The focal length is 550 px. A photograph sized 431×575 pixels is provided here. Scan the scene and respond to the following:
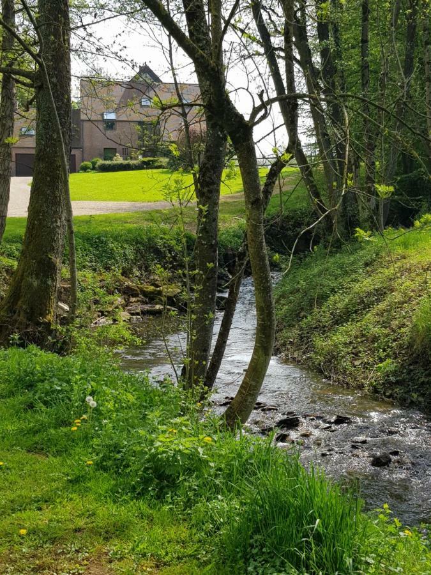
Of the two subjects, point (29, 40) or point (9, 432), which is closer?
point (9, 432)

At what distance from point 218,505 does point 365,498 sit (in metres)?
2.46

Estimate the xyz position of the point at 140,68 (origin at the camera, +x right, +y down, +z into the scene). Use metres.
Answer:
(-1.03, -2.98, 7.50)

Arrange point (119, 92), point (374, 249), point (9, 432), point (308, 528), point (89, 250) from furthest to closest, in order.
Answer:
point (119, 92), point (89, 250), point (374, 249), point (9, 432), point (308, 528)

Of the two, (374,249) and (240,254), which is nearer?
(240,254)

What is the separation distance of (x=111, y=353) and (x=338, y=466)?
3.17 metres

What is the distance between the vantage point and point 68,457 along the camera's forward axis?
4.63 metres

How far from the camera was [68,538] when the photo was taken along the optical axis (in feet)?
11.6

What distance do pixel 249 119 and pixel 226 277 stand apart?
1500 centimetres

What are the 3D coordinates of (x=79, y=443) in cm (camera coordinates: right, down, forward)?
(-120, 137, 484)

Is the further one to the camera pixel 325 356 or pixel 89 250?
pixel 89 250

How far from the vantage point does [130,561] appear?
11.0 feet

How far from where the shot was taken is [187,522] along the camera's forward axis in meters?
3.73

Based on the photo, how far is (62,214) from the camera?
9.81 m

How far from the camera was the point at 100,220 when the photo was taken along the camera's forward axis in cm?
2222

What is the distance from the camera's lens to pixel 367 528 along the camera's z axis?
344 cm

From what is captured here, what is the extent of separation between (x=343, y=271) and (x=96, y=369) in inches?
354

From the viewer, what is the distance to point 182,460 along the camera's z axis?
4.22 meters

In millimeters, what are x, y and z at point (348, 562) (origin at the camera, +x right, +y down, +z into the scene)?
(715, 1481, 2963)

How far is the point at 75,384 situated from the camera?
5.78 meters

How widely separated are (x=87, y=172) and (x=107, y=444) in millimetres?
52298

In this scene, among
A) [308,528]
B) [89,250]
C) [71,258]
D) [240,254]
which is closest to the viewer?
[308,528]

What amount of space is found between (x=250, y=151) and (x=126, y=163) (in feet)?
161
